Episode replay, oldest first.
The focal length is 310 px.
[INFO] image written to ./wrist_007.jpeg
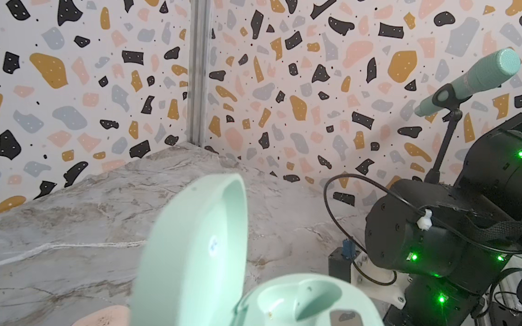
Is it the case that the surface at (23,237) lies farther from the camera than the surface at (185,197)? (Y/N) Y
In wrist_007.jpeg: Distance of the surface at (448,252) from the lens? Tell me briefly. Maybe 22 cm.
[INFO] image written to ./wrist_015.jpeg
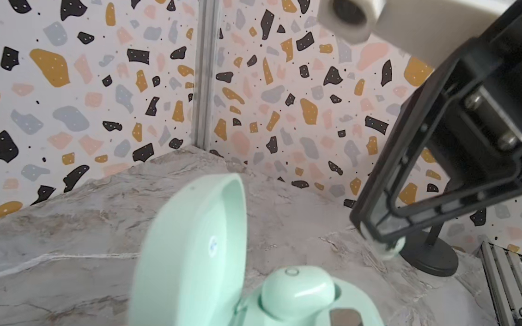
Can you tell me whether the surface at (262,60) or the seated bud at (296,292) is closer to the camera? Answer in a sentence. The seated bud at (296,292) is closer to the camera.
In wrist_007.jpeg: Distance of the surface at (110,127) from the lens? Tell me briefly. 68 cm, roughly.
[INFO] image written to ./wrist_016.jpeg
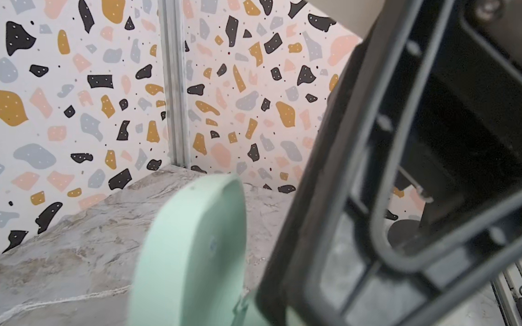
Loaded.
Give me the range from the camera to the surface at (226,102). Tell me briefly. Roughly 77 cm from the viewpoint.
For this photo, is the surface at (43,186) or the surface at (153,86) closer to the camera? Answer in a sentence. That would be the surface at (43,186).
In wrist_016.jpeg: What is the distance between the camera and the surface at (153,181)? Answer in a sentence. The camera is 73 cm from the surface at (153,181).
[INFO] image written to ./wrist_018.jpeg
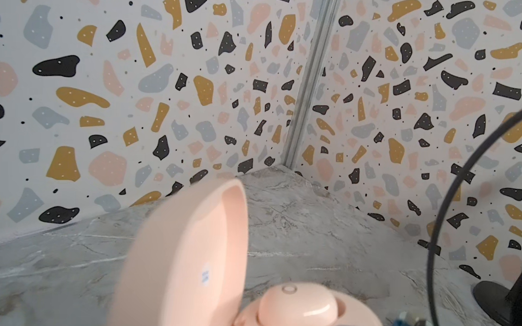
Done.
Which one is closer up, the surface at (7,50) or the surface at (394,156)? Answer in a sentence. I'd say the surface at (7,50).
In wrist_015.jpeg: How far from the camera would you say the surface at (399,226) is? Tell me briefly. About 13 cm from the camera.
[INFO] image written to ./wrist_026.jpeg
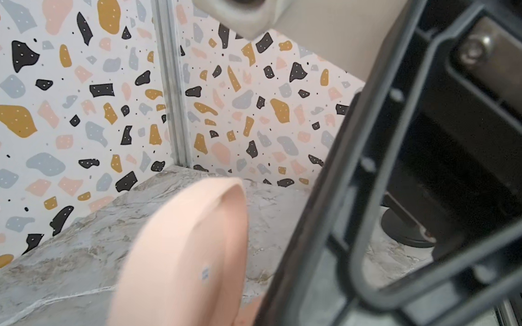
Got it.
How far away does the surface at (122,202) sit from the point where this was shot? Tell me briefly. Roughly 68 cm.
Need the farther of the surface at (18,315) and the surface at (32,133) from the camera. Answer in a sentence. The surface at (32,133) is deeper.
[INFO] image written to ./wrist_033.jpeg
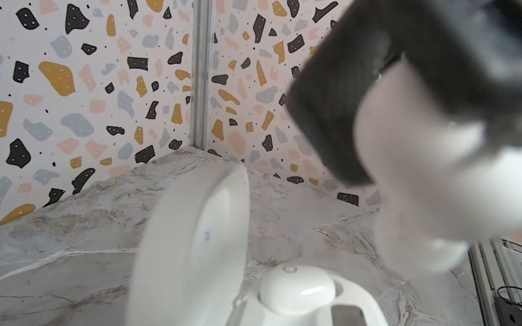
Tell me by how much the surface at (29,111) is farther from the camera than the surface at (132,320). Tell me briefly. Estimated 47 cm.
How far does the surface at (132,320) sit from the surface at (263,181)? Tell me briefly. Best guess: 67 cm.
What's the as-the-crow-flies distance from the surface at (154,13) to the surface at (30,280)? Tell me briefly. Somewhere around 50 cm.
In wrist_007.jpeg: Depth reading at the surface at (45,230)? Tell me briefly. Looks like 50 cm.
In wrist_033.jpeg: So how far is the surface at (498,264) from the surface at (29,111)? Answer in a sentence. I get 86 cm.
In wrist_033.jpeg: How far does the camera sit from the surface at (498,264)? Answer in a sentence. The camera is 55 cm from the surface at (498,264).
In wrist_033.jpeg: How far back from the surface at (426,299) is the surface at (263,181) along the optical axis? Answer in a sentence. That's about 28 cm.
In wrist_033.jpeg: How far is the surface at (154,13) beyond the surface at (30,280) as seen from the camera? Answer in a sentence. Depth difference is 25 cm.
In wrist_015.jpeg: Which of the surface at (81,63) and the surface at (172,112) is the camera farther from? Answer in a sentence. The surface at (172,112) is further away.
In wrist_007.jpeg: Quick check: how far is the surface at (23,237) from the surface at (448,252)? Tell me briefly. Around 54 cm.
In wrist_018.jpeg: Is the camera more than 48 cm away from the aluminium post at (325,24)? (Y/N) Y
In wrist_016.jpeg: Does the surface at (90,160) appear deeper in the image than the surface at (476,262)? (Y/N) Y
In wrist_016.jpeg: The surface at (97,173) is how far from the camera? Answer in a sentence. The surface at (97,173) sits about 66 cm away.
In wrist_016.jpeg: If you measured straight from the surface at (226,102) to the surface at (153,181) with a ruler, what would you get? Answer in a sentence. It comes to 24 cm.
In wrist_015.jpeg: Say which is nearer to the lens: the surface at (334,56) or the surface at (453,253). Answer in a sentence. That would be the surface at (453,253).
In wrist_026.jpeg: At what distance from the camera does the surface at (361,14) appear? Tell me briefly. Estimated at 10 cm.
